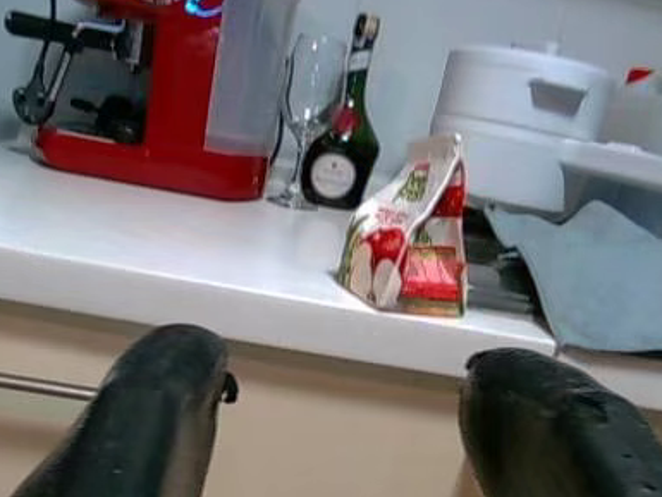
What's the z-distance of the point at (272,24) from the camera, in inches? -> 30.5
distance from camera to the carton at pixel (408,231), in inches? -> 17.6
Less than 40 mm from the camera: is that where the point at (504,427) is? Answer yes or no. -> no
